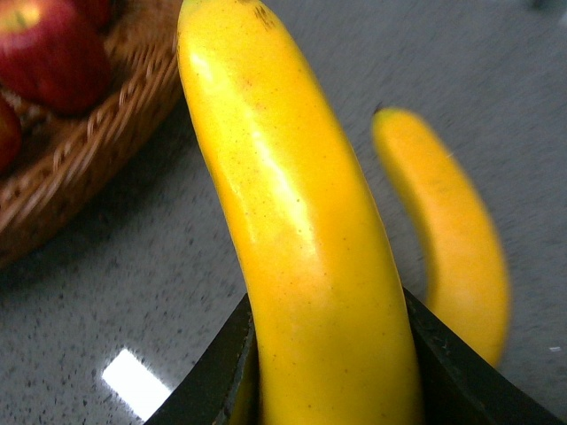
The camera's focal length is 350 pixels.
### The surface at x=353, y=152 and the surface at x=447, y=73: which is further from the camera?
surface at x=447, y=73

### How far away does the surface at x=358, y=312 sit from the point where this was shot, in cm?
6.7

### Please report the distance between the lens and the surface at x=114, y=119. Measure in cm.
17.8

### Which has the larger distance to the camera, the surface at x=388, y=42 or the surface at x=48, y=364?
surface at x=388, y=42

